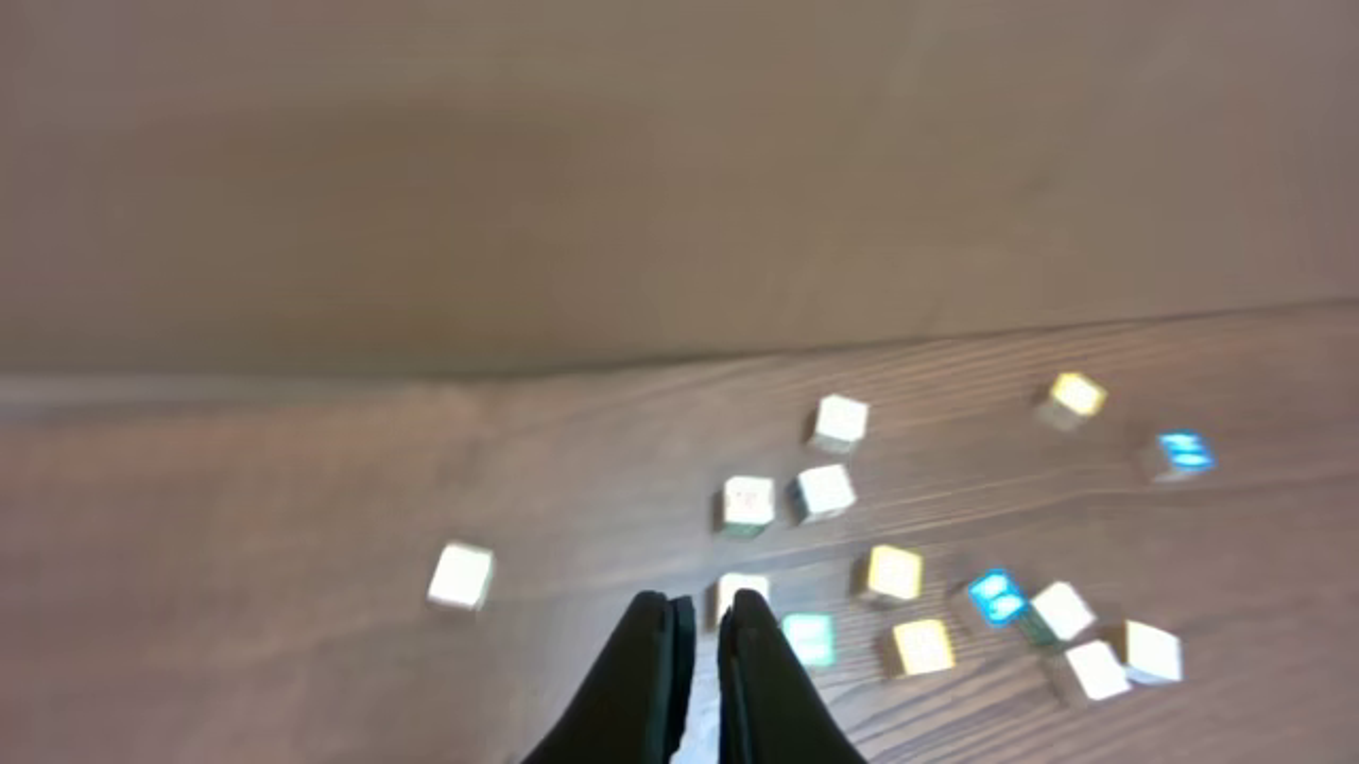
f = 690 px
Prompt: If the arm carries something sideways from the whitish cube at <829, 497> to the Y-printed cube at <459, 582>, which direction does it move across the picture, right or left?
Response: Left.

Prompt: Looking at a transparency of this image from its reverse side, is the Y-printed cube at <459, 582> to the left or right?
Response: Right.

